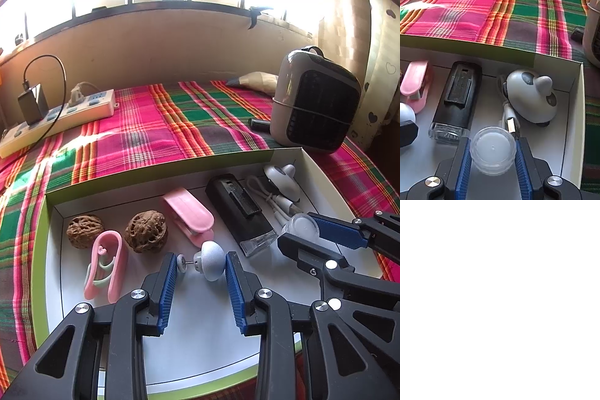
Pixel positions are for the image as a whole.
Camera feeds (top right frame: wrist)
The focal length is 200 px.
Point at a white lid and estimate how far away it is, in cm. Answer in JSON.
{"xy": [492, 150], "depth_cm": 11.1}
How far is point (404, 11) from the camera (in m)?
0.278
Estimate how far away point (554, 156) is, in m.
0.129
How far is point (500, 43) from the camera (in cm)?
21.4
